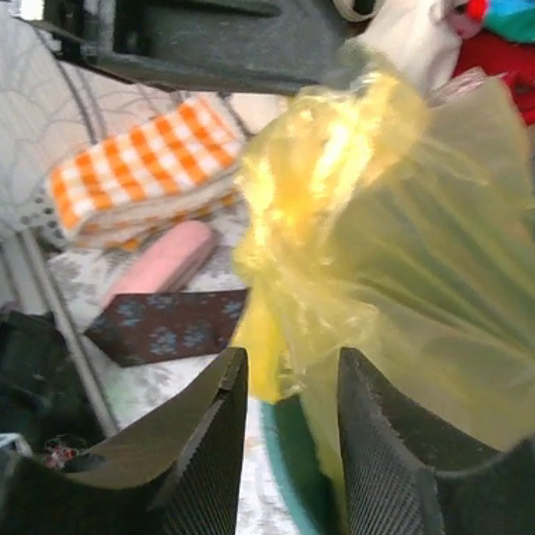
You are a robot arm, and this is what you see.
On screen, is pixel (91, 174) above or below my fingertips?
above
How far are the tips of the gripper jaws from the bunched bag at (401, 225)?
5.4 cm
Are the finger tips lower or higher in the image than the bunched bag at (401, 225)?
lower
